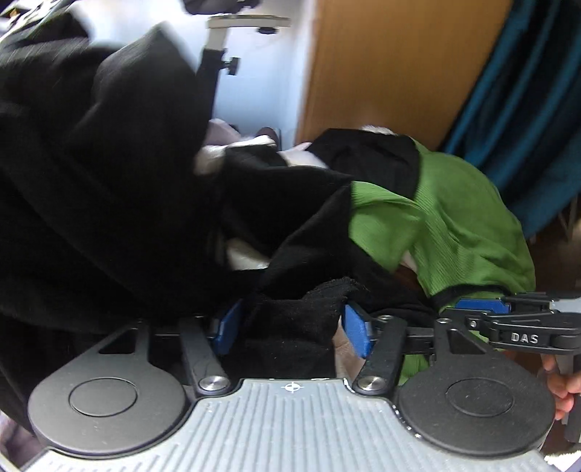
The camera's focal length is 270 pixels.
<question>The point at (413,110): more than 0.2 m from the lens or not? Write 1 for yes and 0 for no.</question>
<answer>1</answer>
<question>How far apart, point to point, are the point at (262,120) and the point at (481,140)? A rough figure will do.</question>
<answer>0.75 m</answer>
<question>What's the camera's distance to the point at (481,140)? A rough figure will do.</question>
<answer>0.41 m</answer>
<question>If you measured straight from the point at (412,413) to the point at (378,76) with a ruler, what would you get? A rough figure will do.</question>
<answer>0.46 m</answer>
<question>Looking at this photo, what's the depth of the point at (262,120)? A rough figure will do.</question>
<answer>0.93 m</answer>
